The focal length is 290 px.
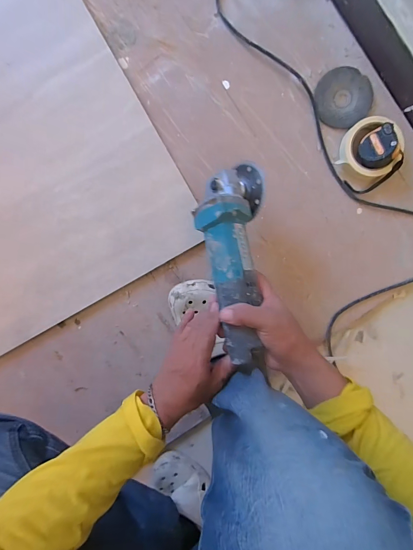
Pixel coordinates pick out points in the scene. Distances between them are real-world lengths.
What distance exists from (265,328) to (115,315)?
0.337 meters

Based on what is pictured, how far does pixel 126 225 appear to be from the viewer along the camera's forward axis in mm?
549

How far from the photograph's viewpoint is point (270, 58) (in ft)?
1.704

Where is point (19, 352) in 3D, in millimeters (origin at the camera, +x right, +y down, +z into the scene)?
(-370, 154, 579)

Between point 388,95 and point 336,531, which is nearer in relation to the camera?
point 336,531

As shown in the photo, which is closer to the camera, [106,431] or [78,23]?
[106,431]

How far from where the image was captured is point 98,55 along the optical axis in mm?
523

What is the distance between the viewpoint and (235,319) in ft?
1.152

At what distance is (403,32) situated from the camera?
434 mm

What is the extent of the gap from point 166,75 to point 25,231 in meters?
0.384

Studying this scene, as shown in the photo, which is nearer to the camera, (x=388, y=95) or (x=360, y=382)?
(x=388, y=95)

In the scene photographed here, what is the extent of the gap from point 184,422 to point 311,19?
790mm

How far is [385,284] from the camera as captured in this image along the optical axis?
0.549m

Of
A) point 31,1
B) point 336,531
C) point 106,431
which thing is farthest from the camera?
point 31,1

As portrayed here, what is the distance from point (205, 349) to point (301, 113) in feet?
1.461

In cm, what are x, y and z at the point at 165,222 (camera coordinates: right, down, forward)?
(-7.7, -9.7, 54.2)

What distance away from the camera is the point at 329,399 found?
343mm

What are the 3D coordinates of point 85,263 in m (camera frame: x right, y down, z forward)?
(-0.230, -0.022, 0.555)

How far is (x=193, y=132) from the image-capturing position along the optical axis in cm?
53.2

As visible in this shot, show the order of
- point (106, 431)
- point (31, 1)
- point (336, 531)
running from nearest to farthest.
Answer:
point (336, 531) < point (106, 431) < point (31, 1)

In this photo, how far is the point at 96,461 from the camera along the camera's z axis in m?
0.307

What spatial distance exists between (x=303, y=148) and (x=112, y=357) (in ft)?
1.754

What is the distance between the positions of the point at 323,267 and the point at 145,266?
13.25 inches
